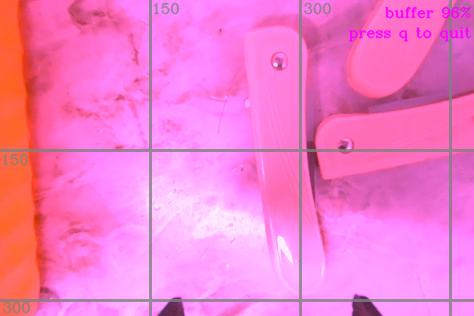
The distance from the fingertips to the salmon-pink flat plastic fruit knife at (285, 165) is 4.6 cm.
